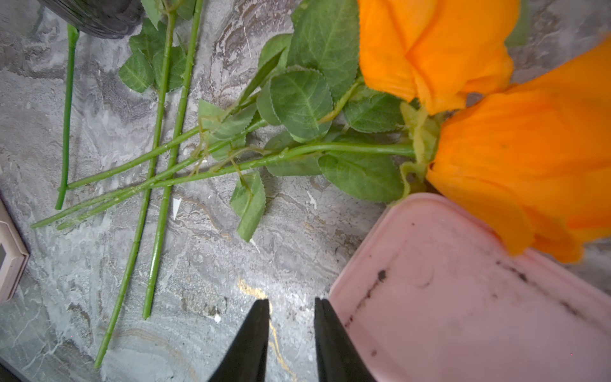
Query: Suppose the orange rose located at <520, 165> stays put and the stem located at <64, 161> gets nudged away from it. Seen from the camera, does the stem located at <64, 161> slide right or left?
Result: Left
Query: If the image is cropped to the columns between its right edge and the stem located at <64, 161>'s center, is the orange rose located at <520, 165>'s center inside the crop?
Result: Yes
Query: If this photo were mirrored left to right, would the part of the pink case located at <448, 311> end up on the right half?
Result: No
